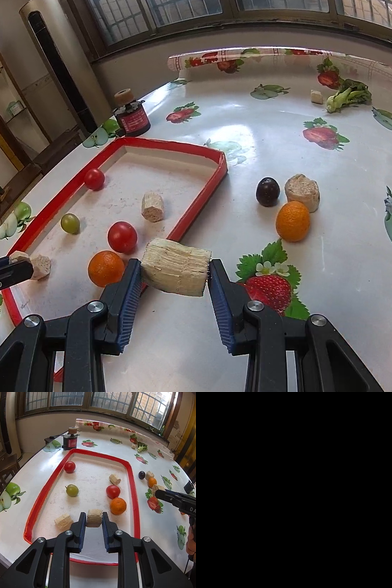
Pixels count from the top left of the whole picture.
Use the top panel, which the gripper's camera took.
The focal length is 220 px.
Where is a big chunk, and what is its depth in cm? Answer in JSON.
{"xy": [175, 271], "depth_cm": 11.2}
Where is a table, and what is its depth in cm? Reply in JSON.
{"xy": [275, 149], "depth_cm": 26.9}
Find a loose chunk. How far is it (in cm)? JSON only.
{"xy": [41, 266], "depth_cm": 23.0}
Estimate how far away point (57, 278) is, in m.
0.232
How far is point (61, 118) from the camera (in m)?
1.847
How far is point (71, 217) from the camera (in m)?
0.267
